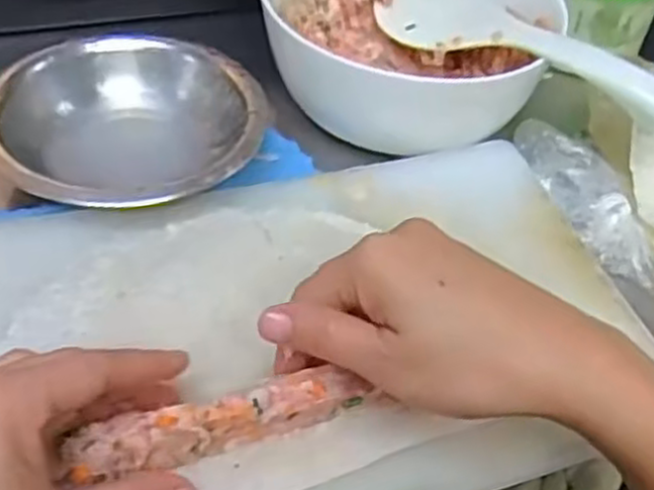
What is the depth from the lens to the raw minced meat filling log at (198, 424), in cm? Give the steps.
Opposite edges: (60, 463), (370, 386)
Actual size across the line of sight ~ 13.3 cm
Size in pixels = sqrt((370 - 60)**2 + (463 - 386)**2) = 319 px
Focal length ~ 750 px
Depth = focal length * actual size / size in pixels = 750 * 13.3 / 319 = 31.3 cm
